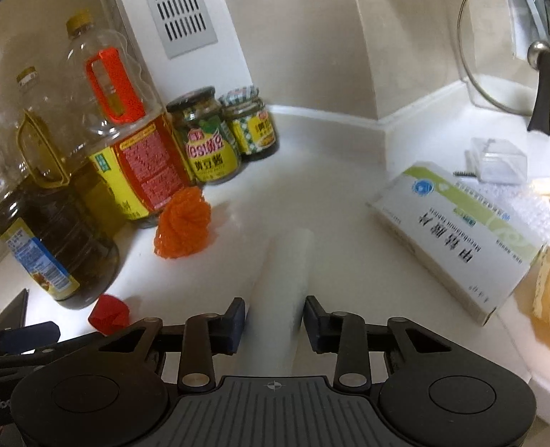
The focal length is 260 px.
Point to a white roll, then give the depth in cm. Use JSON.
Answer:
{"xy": [281, 277], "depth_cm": 13.4}

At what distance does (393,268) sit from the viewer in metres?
0.183

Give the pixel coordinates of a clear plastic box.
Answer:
(498,160)

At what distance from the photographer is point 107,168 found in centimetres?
25.5

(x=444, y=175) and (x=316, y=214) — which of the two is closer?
(x=444, y=175)

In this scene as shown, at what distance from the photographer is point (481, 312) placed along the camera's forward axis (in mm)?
117

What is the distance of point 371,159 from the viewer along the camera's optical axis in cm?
27.6

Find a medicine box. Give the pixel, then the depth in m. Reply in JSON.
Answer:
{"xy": [457, 238], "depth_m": 0.150}

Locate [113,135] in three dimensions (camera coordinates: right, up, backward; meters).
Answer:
(-0.173, 0.098, -0.241)

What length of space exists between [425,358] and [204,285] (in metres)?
0.192

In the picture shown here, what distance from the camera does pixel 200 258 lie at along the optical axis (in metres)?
0.249

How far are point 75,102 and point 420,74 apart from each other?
0.416 m

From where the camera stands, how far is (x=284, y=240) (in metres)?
0.155

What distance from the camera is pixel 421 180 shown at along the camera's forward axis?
0.195m

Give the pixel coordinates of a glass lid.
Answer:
(507,51)

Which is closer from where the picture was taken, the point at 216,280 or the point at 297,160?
the point at 216,280

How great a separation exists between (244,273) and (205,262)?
47 millimetres

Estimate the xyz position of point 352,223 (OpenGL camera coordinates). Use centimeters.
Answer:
(6.8, 0.1, -23.2)

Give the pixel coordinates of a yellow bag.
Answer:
[546,295]

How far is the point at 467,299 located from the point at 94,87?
1.221 ft

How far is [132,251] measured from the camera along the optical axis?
0.290m

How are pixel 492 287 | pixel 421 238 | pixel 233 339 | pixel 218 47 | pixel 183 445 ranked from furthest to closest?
1. pixel 218 47
2. pixel 421 238
3. pixel 492 287
4. pixel 233 339
5. pixel 183 445
